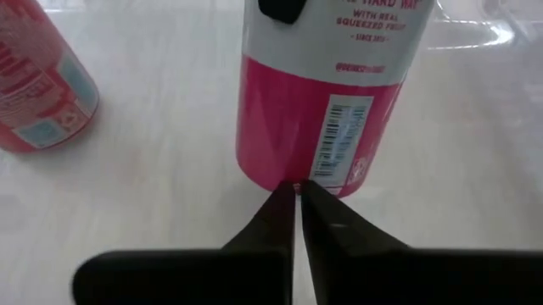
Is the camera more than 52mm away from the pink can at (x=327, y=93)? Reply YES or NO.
YES.
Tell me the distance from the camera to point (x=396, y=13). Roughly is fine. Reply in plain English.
That's 78mm.
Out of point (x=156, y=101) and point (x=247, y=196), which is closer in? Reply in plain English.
Point (x=247, y=196), it seems.
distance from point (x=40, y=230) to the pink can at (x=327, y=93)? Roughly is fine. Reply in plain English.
Best guess: 168mm.
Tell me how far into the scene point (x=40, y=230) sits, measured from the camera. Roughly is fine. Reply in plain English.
The camera is 150mm from point (x=40, y=230).
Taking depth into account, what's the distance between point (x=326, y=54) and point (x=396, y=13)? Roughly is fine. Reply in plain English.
Around 22mm.
